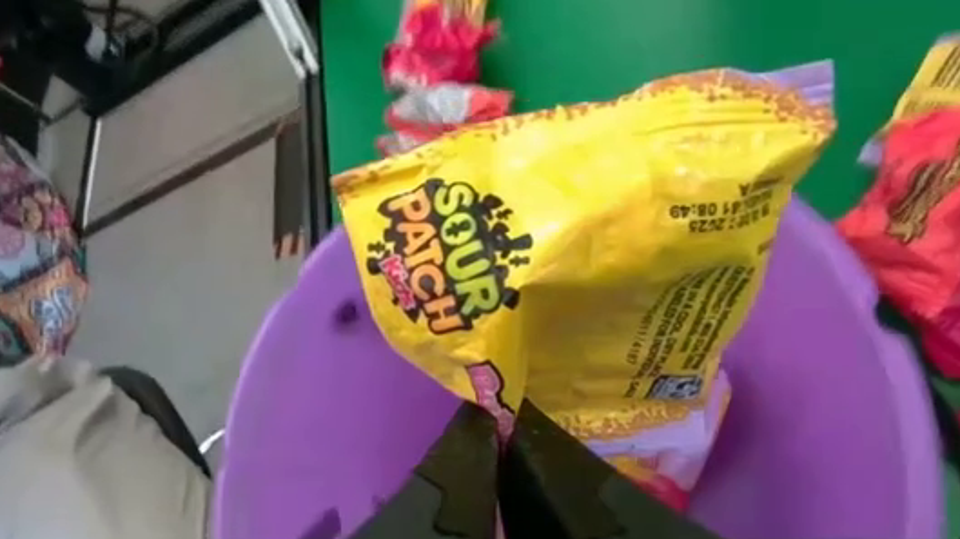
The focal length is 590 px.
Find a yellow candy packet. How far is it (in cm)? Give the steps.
Position in the image: (561, 235)
Edge pixels: (376, 322), (778, 224)
Size in pixels = sqrt((778 - 376)^2 + (322 - 224)^2) = 414 px
True size ≈ 6.2 cm
Depth = focal length * true size / size in pixels = 590 * 6.2 / 414 = 8.8 cm
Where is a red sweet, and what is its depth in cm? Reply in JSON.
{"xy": [917, 225], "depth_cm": 21.0}
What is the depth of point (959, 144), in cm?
21.4
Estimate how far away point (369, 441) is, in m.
0.224
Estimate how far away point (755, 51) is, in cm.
29.0
